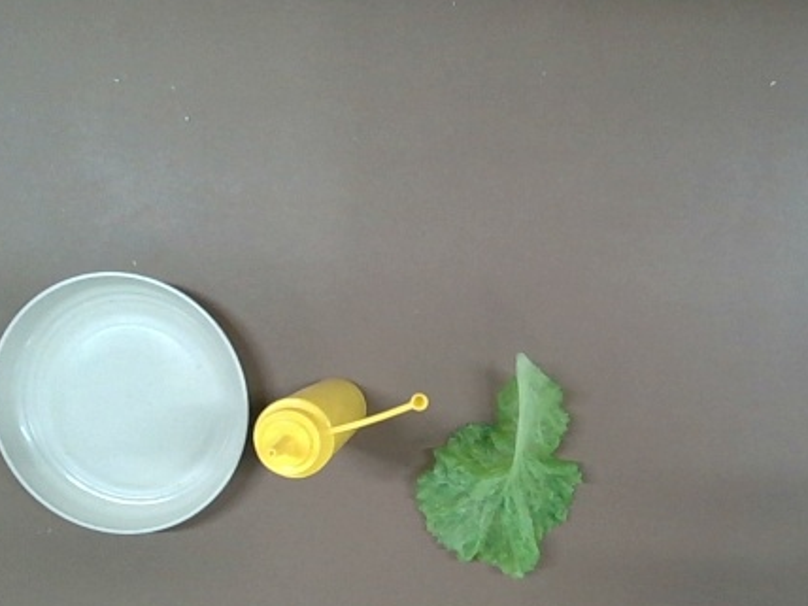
[request] Could you tell me whether the beige plate at (119, 404) would fit into a gap 88 mm wide?
[reply] Nope.
[request] Estimate the distance between the camera and the lettuce leaf at (505, 476). (in millimeters)
[reply] 542
[request] Which one is closer up, the beige plate at (119, 404) or the yellow squeeze bottle at (310, 429)?
[reply] yellow squeeze bottle
